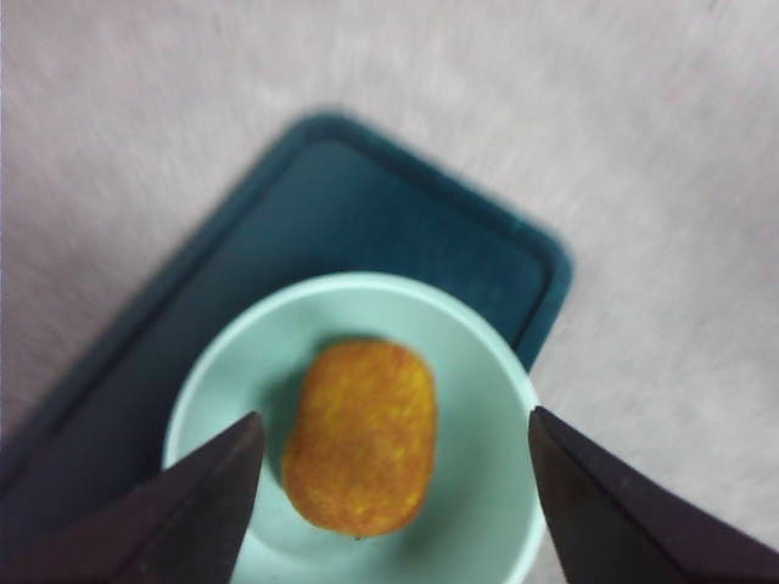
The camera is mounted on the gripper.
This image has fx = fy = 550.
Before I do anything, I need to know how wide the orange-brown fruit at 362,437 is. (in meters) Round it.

0.05 meters

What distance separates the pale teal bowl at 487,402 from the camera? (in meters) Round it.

0.21 meters

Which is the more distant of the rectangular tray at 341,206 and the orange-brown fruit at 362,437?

the rectangular tray

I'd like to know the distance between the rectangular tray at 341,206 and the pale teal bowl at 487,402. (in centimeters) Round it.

13 centimeters

